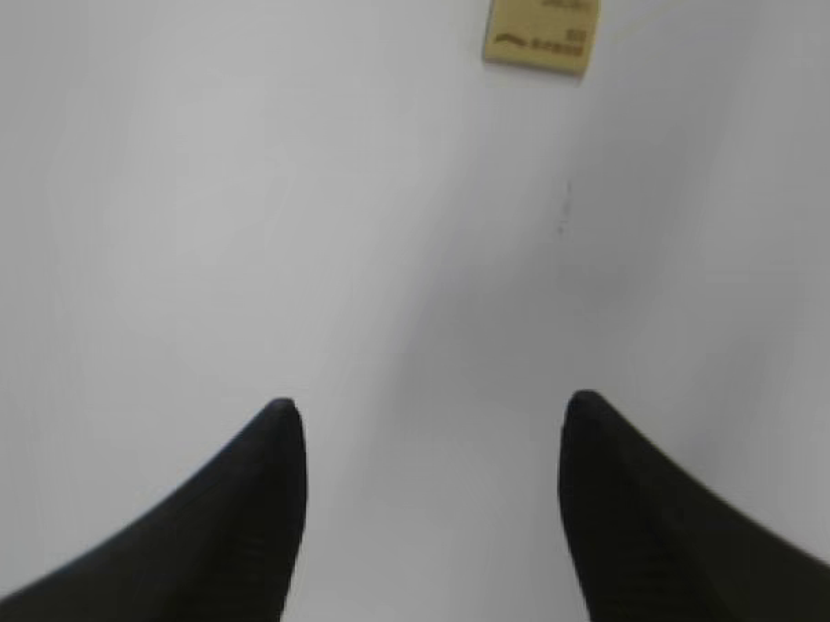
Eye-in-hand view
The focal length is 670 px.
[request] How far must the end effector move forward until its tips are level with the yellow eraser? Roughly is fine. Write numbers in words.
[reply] twelve centimetres
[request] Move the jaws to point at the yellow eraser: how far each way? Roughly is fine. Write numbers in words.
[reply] right by three centimetres / up by six centimetres
